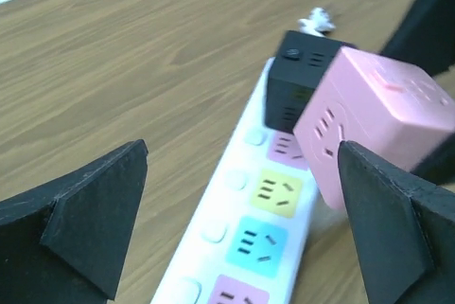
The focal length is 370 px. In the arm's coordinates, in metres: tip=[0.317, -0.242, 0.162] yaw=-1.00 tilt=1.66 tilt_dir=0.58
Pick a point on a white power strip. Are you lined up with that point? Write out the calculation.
White power strip: at (230, 277)
Where the gripper would land, going straight down: (247, 264)
Offset right in the picture ≈ -0.011 m
Offset up in the picture ≈ -0.007 m
Picture right, in the arm's axes = (cos(yaw), sin(yaw)) = (cos(-1.00), sin(-1.00)) = (0.540, -0.841)
Picture up, in the arm's axes = (-sin(yaw), cos(yaw)) = (0.841, 0.540)
Move = offset right · picture right + offset up · picture up = -0.011 · (0.540, -0.841) + (-0.007) · (0.841, 0.540) = (-0.012, 0.005) m
Goal = tip + move = (0.317, -0.242) + (-0.012, 0.005) = (0.305, -0.237) m
Length of the move = √((-0.012)² + 0.005²) = 0.013 m
Lined up (within 0.02 m)? 0.013 < 0.02, so yes
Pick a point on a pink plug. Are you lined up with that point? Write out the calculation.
Pink plug: at (375, 101)
Where the gripper would land, going straight down: (247, 264)
Offset right in the picture ≈ 0.056 m
Offset up in the picture ≈ 0.020 m
Picture right, in the arm's axes = (cos(yaw), sin(yaw)) = (cos(-1.00), sin(-1.00)) = (0.540, -0.841)
Picture up, in the arm's axes = (-sin(yaw), cos(yaw)) = (0.841, 0.540)
Move = offset right · picture right + offset up · picture up = 0.056 · (0.540, -0.841) + 0.020 · (0.841, 0.540) = (0.047, -0.036) m
Goal = tip + move = (0.317, -0.242) + (0.047, -0.036) = (0.364, -0.278) m
Length of the move = √(0.047² + (-0.036)²) = 0.059 m
Lined up (within 0.02 m)? 0.059 ≥ 0.02, so no
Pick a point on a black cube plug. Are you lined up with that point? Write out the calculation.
Black cube plug: at (304, 55)
Where the gripper would land, going straight down: (247, 264)
Offset right in the picture ≈ 0.041 m
Offset up in the picture ≈ 0.132 m
Picture right, in the arm's axes = (cos(yaw), sin(yaw)) = (cos(-1.00), sin(-1.00)) = (0.540, -0.841)
Picture up, in the arm's axes = (-sin(yaw), cos(yaw)) = (0.841, 0.540)
Move = offset right · picture right + offset up · picture up = 0.041 · (0.540, -0.841) + 0.132 · (0.841, 0.540) = (0.133, 0.037) m
Goal = tip + move = (0.317, -0.242) + (0.133, 0.037) = (0.450, -0.205) m
Length of the move = √(0.133² + 0.037²) = 0.138 m
Lined up (within 0.02 m)? 0.138 ≥ 0.02, so no
